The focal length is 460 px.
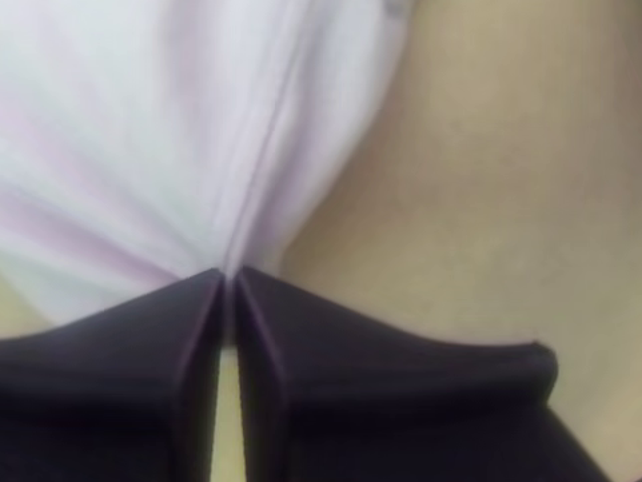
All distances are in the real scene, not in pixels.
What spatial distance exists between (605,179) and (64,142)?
7.52 inches

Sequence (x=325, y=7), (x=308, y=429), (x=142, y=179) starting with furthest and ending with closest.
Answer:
(x=142, y=179) → (x=325, y=7) → (x=308, y=429)

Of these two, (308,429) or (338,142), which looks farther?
(338,142)

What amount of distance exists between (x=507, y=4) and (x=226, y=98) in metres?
0.094

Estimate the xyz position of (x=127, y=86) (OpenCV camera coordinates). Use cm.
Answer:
(-5.9, -4.7, 12.7)

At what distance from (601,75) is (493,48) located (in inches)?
1.70

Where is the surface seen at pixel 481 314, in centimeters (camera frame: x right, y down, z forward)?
(6.1, 2.9, 16.6)

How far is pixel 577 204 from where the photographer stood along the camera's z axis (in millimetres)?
147

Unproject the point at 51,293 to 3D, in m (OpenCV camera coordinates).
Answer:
(-0.105, 0.025, 0.160)

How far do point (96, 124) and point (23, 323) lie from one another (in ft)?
0.393

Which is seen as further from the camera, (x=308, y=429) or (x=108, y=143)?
(x=108, y=143)

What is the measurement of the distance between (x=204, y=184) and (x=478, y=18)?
100 mm

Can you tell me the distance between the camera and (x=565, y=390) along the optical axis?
0.592 feet

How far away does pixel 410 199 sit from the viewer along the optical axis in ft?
0.492

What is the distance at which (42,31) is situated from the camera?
122 millimetres

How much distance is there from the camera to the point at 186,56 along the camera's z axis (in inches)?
4.86

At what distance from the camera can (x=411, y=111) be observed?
13.9 cm

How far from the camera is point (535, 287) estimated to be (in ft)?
0.526

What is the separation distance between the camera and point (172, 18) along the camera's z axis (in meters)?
0.119

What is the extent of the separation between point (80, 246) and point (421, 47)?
130mm

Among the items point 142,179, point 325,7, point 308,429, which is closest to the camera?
point 308,429

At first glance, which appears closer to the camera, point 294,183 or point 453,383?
point 453,383

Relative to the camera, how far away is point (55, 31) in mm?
122
